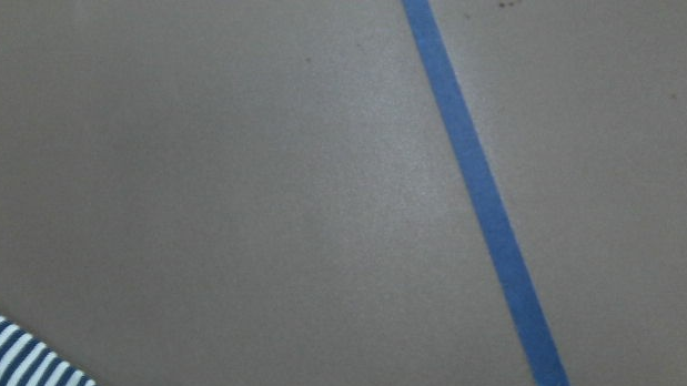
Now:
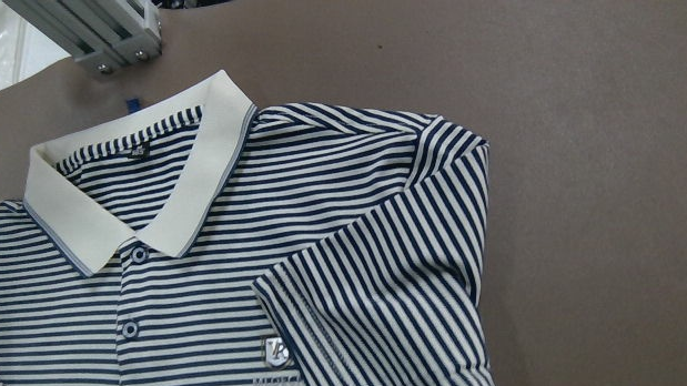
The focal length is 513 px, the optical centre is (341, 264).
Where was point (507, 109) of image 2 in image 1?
[84, 284]
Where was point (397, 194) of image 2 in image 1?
out of view
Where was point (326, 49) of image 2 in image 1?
out of view
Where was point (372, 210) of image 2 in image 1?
out of view
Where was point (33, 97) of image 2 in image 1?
out of view
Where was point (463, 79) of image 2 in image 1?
[28, 232]
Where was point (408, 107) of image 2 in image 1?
out of view
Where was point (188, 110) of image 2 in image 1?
out of view
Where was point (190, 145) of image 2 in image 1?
out of view
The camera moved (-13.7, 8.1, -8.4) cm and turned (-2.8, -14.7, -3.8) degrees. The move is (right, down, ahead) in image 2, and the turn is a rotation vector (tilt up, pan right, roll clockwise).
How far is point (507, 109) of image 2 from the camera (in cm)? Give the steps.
Same point in image 1: (84, 284)
Lens distortion: small
Corrected for the turn = (84, 284) rotated by (2.8, 14.7, 3.8) degrees = (233, 247)
Shift in x = 233 − 507 = -274 px
Pixels from centre = 233 − 341 = -108 px
Depth = (focal length × move right − pixels from centre × move ahead) ÷ shift = (513 × (-13.7) − (-108) × (-8.4)) ÷ (-274) = (-7028.1 − 907.2) ÷ (-274) = -7935.3 ÷ (-274) = 29.0 cm
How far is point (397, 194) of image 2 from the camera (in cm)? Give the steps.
Same point in image 1: out of view, so can't triangulate
Estimated depth ≈ 28.5 cm
